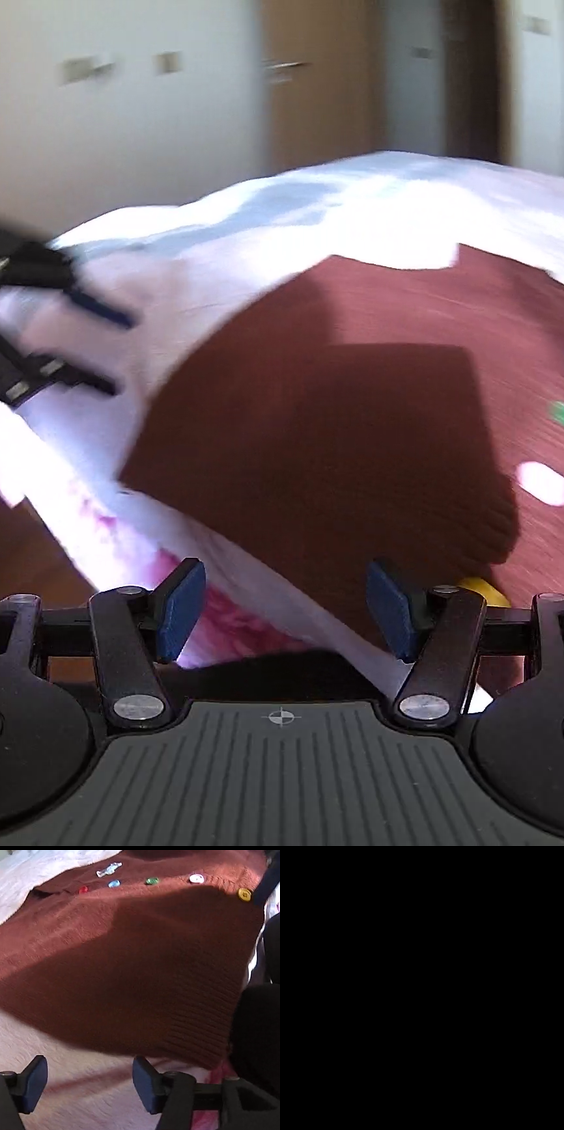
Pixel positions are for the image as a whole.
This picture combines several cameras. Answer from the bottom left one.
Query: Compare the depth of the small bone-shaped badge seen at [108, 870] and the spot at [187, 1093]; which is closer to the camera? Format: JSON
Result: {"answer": "spot at [187, 1093]"}
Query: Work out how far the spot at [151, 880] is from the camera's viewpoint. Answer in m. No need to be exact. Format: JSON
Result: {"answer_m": 0.35}
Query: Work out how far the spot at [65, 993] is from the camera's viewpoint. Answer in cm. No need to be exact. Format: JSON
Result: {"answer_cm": 25}
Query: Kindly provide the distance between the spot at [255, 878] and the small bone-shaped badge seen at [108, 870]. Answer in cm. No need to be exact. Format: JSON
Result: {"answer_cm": 27}
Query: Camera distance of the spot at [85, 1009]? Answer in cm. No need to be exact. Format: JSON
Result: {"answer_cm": 24}
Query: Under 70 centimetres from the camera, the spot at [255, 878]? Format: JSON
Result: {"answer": true}
